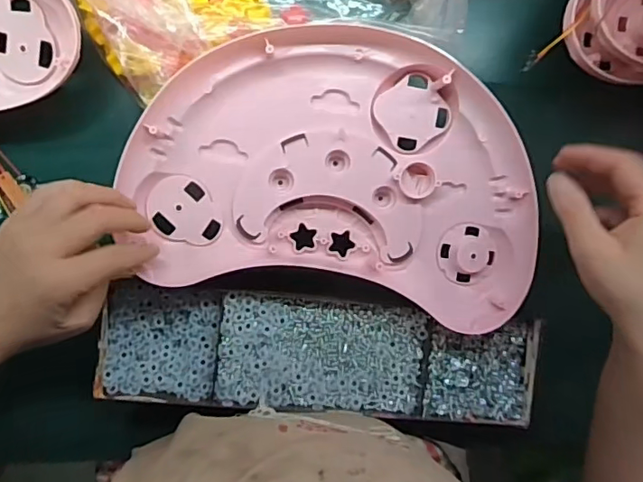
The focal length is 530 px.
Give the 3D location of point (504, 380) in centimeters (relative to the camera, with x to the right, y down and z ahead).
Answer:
(16.9, 12.9, 49.8)

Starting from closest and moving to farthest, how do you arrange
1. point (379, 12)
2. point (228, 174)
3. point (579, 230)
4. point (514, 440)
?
point (579, 230) < point (228, 174) < point (379, 12) < point (514, 440)

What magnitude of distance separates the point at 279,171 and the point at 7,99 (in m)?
0.23

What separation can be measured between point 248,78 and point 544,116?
0.33 m

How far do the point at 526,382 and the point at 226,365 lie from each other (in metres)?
0.27

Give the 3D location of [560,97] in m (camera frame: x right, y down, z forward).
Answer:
(0.246, -0.148, 0.558)

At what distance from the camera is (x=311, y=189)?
452 mm

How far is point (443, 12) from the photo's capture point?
460 millimetres

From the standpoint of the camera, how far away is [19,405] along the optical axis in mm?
1362

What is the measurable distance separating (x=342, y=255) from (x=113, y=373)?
222mm

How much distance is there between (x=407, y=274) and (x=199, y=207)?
18.6 cm

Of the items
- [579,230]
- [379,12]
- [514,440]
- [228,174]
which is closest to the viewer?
[579,230]

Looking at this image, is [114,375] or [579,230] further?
[114,375]

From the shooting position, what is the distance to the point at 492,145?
452mm

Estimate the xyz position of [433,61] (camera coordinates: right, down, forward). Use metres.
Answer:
(0.090, -0.144, 0.431)

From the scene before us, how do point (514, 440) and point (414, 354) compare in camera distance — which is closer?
point (414, 354)

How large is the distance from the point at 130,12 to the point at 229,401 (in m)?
0.33

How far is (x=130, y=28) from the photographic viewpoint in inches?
16.46

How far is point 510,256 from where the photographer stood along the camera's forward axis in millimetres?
465

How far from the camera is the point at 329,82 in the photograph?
0.44 m

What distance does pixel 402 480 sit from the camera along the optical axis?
308 mm

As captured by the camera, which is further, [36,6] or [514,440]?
[514,440]

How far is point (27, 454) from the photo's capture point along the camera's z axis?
138.4 cm
